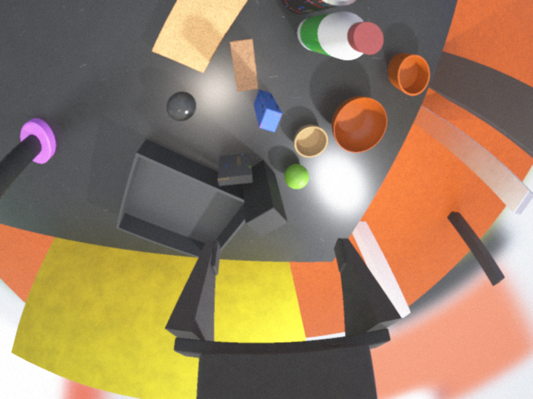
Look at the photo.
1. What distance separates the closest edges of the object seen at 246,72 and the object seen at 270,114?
0.007 m
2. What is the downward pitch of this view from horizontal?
49 deg
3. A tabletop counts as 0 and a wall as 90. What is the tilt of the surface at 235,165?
90 deg
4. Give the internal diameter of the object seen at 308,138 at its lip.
0.050 m
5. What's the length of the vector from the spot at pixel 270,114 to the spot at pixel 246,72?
0.084 m
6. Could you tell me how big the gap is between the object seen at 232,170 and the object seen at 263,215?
0.013 m
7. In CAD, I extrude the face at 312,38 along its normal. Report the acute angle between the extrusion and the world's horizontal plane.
0 deg
